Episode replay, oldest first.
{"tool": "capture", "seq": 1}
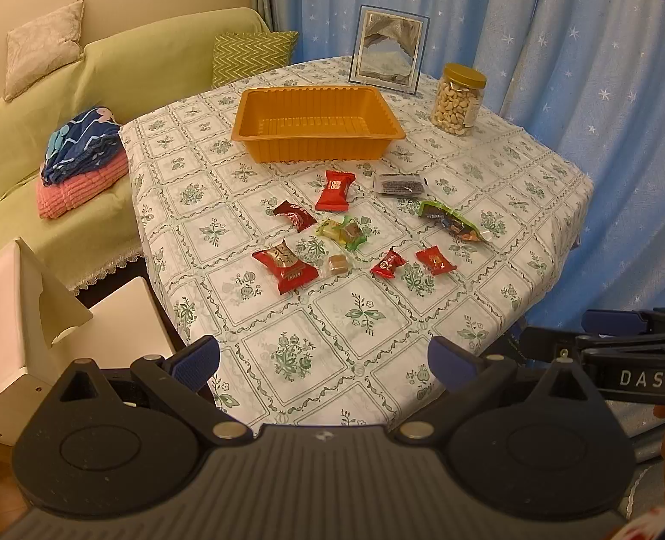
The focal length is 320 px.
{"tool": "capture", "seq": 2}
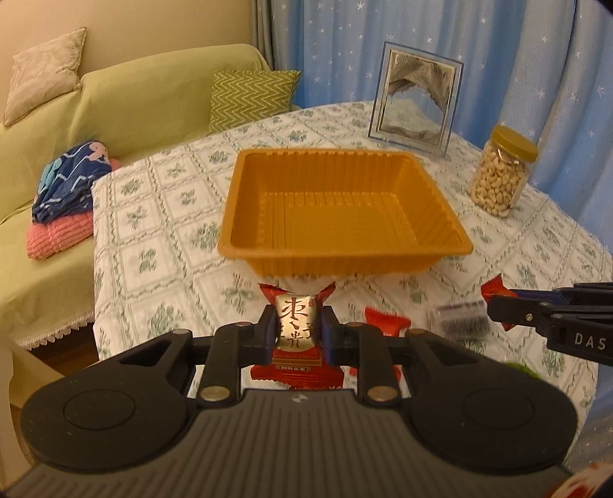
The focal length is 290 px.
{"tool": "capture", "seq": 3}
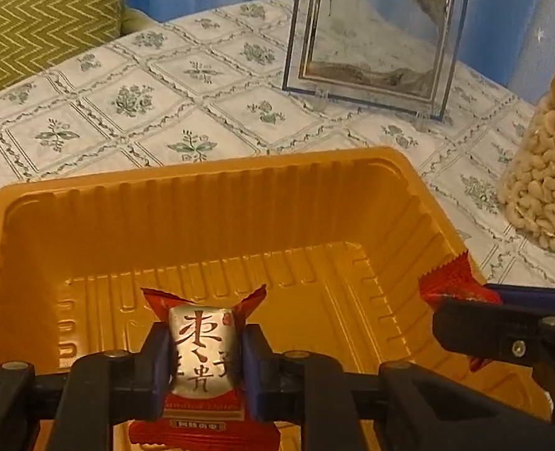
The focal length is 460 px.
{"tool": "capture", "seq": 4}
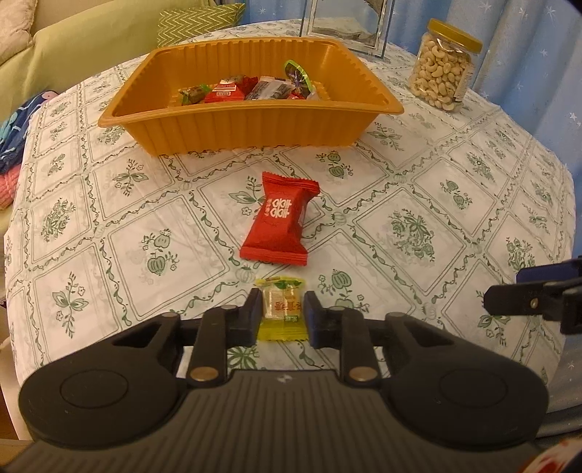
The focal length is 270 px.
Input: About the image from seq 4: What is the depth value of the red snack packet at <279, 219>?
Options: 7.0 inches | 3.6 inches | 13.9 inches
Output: 7.0 inches
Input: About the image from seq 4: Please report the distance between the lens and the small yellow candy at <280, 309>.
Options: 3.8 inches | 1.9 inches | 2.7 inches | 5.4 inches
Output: 5.4 inches
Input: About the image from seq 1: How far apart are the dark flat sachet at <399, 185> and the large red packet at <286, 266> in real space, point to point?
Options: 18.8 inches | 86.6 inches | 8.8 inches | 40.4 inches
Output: 8.8 inches
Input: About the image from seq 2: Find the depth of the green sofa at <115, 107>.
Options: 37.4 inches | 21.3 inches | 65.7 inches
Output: 37.4 inches
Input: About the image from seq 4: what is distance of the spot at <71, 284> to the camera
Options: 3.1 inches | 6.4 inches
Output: 6.4 inches
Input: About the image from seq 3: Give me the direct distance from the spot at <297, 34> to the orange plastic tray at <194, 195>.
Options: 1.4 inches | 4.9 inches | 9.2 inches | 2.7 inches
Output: 9.2 inches
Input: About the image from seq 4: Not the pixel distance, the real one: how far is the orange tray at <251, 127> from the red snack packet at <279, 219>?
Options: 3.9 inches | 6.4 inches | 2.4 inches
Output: 3.9 inches
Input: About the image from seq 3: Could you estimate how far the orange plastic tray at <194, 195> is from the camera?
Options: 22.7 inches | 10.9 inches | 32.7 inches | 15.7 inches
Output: 10.9 inches
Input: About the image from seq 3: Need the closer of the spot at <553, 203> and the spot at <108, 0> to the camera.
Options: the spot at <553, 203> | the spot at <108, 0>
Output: the spot at <553, 203>
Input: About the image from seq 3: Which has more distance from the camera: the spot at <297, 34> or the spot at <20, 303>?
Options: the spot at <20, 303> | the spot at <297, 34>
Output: the spot at <297, 34>
